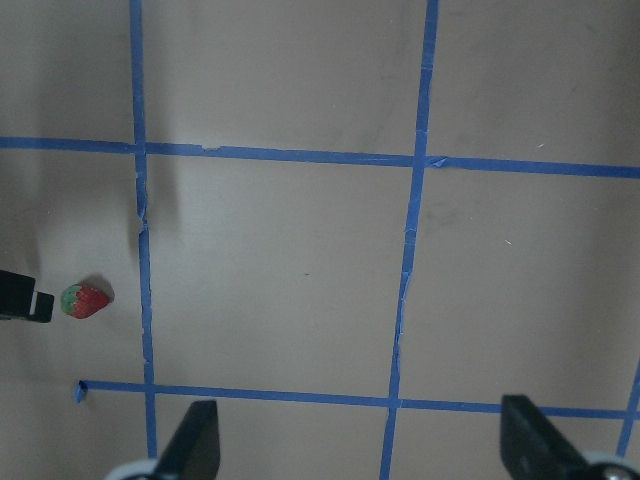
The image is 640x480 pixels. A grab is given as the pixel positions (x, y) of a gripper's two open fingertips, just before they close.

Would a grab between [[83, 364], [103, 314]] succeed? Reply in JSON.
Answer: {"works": false, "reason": "finger_hits_object"}

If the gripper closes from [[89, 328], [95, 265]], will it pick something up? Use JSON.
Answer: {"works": true}

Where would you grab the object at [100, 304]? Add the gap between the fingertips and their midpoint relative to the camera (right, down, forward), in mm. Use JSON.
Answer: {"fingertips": [[68, 273], [106, 318]], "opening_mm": 54, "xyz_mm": [-217, 51, 431]}

